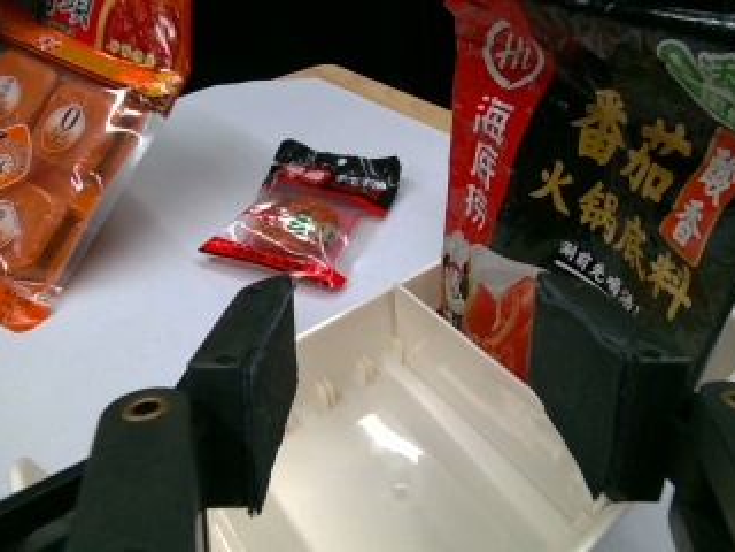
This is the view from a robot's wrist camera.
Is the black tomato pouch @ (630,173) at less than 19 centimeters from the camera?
yes

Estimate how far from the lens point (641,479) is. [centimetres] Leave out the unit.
7.2

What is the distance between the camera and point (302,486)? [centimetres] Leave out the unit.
23.2

